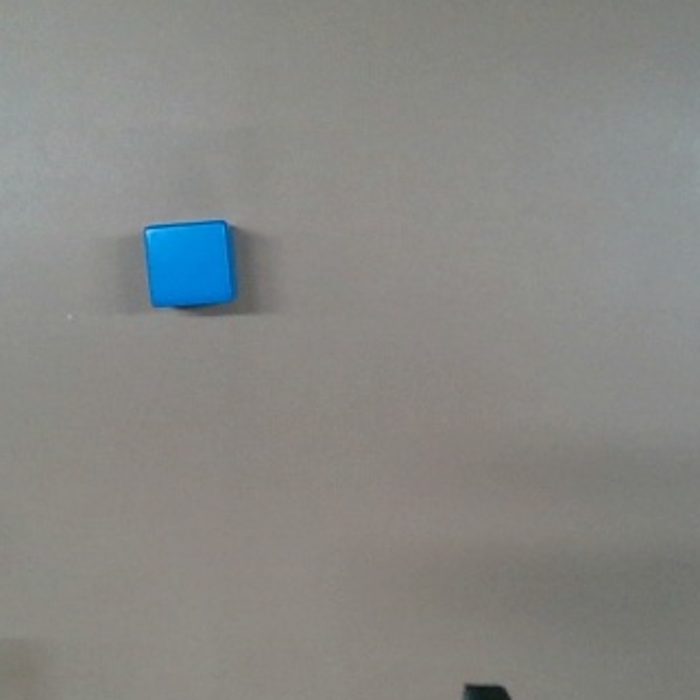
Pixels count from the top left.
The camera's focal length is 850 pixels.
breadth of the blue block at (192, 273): 5.1 cm
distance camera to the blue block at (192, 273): 51.2 cm
